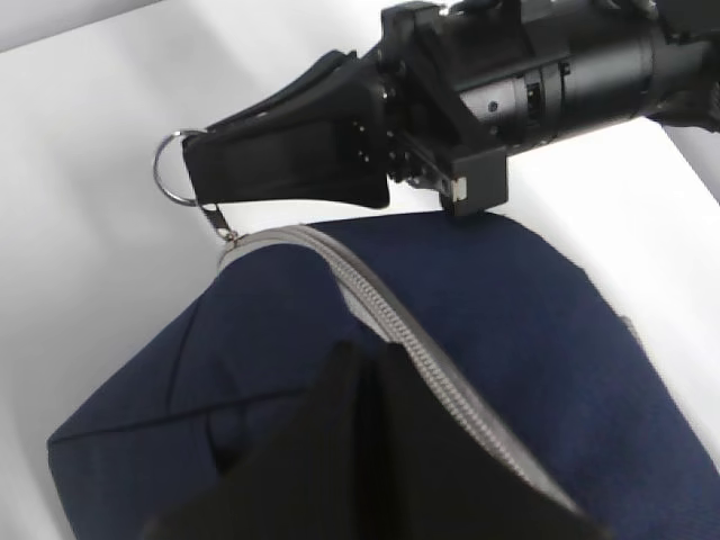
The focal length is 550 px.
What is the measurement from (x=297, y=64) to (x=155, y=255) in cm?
18.8

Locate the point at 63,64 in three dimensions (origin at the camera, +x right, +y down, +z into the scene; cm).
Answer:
(-18.0, -11.3, 34.0)

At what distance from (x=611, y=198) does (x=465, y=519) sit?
54.5 centimetres

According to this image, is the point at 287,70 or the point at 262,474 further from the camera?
the point at 287,70

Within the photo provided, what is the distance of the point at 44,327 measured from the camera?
287 mm

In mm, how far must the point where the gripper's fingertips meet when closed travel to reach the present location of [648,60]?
158

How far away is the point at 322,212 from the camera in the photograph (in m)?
0.388

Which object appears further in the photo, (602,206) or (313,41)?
(602,206)

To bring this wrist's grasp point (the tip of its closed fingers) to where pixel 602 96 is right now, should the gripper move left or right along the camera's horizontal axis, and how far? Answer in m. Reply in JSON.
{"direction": "right", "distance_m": 0.083}

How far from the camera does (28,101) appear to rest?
12.70 inches

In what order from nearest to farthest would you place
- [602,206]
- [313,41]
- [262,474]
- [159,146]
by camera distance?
[262,474], [159,146], [313,41], [602,206]

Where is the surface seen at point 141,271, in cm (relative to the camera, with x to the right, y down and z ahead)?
(-12.5, 1.2, 31.8)

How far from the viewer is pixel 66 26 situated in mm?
344

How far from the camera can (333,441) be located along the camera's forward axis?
0.255 ft

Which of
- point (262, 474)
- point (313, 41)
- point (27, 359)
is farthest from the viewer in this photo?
point (313, 41)

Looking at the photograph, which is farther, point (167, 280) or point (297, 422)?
point (167, 280)

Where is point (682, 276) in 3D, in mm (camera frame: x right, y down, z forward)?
(318, 25, 552)

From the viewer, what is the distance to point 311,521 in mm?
57

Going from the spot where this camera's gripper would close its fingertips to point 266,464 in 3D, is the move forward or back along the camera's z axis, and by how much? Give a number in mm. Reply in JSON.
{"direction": "back", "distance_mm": 49}

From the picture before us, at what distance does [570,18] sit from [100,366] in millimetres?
271

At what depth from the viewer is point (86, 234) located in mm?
312

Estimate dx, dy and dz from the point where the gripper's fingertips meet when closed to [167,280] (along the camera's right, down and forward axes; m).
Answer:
(-0.114, -0.015, 0.202)

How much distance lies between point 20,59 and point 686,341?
0.575 metres

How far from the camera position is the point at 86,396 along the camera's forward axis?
11.23 inches

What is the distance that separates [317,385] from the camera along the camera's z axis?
0.096 meters

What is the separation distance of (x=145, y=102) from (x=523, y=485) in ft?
1.146

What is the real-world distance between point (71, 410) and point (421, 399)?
25.0cm
